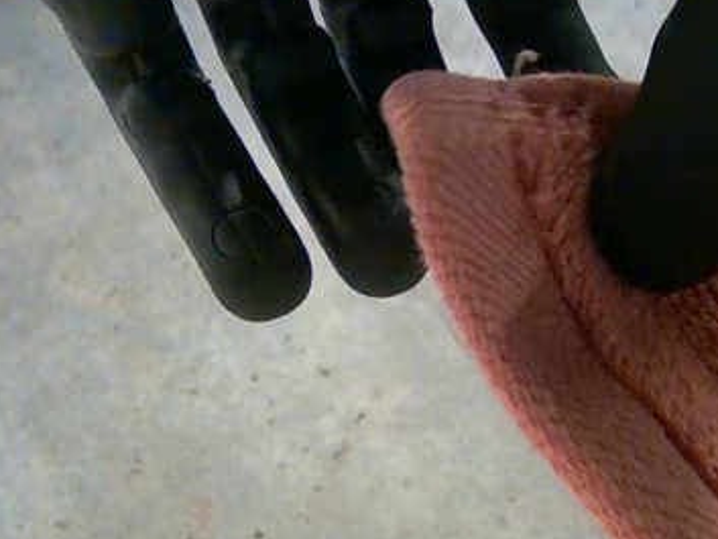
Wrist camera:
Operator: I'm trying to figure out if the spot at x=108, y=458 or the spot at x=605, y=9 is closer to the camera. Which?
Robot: It's the spot at x=108, y=458.
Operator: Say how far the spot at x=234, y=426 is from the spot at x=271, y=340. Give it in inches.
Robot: That's roughly 3.8 inches.
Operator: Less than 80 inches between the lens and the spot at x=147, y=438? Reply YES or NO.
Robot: YES.
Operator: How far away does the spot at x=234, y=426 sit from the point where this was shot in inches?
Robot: I'd say 31.6 inches.
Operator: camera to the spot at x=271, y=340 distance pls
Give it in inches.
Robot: About 33.3 inches.
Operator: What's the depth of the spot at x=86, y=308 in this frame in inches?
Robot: 35.2 inches.
